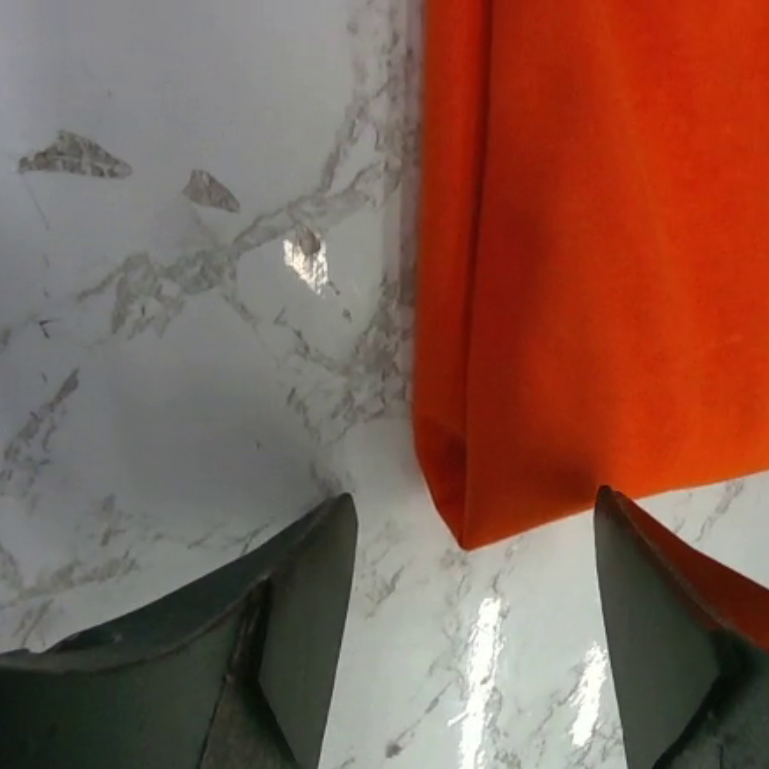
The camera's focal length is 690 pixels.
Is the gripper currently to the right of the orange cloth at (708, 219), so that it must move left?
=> no
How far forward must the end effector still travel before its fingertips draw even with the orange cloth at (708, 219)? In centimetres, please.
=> 5.1 centimetres in the pointing direction.
